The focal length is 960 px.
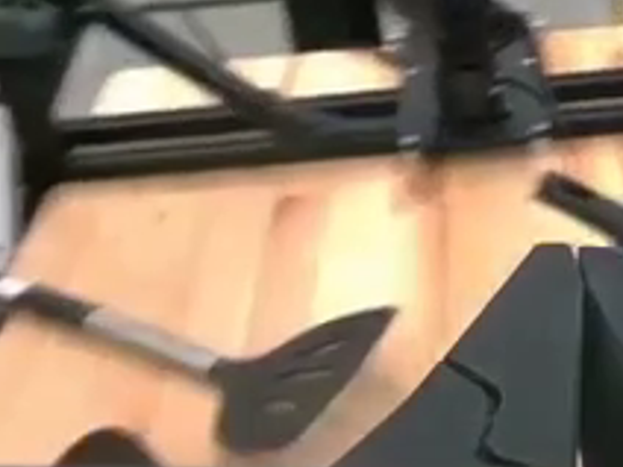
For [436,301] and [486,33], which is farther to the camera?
[486,33]

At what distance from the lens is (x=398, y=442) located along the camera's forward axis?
0.065 metres

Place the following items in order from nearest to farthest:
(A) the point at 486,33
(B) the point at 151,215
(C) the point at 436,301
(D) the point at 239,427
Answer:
(D) the point at 239,427, (C) the point at 436,301, (A) the point at 486,33, (B) the point at 151,215

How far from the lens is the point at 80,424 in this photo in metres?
0.650

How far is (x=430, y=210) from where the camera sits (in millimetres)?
740

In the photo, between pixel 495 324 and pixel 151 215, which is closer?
pixel 495 324

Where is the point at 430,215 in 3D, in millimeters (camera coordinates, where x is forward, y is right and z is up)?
(737, 93, 14)

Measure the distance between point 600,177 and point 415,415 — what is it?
2.295 feet

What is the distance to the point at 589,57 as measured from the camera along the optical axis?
856 millimetres

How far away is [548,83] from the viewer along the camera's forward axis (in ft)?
2.603

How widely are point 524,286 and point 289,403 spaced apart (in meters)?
0.495

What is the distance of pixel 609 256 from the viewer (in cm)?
9.7

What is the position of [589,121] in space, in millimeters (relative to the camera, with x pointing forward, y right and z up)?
(772, 233, 93)

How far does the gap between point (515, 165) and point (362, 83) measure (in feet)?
0.644

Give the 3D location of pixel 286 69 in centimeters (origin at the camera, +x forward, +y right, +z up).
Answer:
(94.3, -2.2, 16.2)

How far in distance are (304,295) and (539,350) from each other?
0.621 m

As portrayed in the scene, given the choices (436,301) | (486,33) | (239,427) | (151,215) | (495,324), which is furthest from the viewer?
(151,215)

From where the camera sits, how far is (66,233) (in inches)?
31.79

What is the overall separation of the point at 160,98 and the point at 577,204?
520 millimetres

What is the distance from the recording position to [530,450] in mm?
62

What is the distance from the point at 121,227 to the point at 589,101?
39.8 centimetres

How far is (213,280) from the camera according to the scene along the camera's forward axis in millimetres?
728

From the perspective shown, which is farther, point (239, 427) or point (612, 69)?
point (612, 69)
